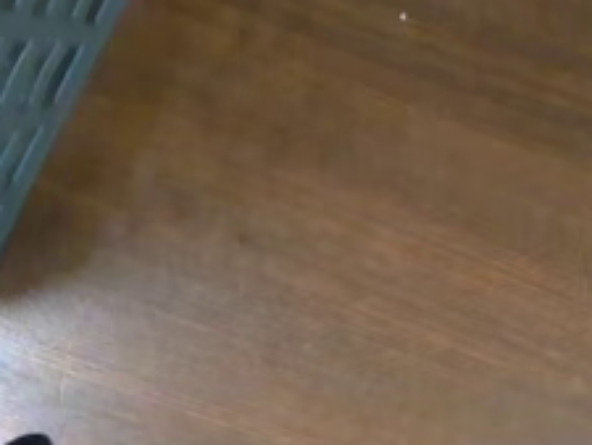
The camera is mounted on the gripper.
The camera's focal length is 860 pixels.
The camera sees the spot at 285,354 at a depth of 16 in.
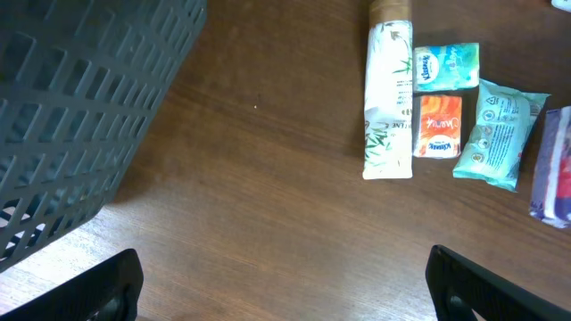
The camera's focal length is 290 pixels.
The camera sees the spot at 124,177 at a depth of 15 in.
